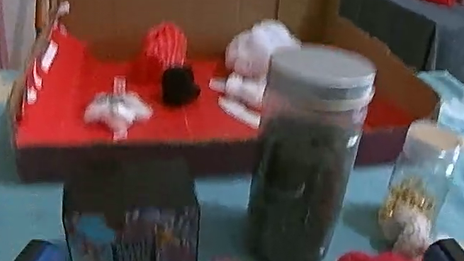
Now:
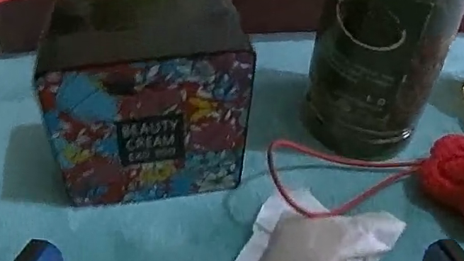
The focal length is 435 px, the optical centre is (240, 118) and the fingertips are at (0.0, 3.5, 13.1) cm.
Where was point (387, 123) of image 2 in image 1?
[302, 245]
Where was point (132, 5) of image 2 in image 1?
[121, 165]
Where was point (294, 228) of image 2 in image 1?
out of view
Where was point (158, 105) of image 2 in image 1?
[139, 235]
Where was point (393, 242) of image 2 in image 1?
out of view
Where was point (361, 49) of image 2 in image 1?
[276, 198]
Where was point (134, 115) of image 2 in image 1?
[123, 240]
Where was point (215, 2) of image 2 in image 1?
[176, 169]
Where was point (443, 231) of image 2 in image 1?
out of view
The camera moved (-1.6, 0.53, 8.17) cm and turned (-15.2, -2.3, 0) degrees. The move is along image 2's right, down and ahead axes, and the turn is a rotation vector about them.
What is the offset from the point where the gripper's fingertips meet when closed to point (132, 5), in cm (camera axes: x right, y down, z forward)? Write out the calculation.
Match in image 1: (121, 165)
Lens distortion: too large to triangulate
Estimated depth ≈ 14.3 cm
Right of the camera ≈ -3.7 cm
Down from the camera ≈ -3.9 cm
From the fingertips = (right, down, depth) − fingertips = (-3.7, -3.9, 14.3) − (0.0, 3.5, 13.1) = (-3.7, -7.4, 1.2) cm
Is that point where the fingertips would close? no
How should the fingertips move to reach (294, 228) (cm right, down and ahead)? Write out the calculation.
Match in image 1: out of view, so can't triangulate
Estimated depth ≈ 14.3 cm
Right of the camera = (x − centre x) × depth ÷ focal length = (294 − 240) × 14.3 ÷ 435 = 1.8 cm
Down from the camera = (y − centre y) × depth ÷ focal length = (228 − 118) × 14.3 ÷ 435 = 3.6 cm
From the fingertips = (right, down, depth) − fingertips = (1.8, 3.6, 14.3) − (0.0, 3.5, 13.1) = (1.8, 0.1, 1.2) cm
Is that point where the fingertips would close? maybe
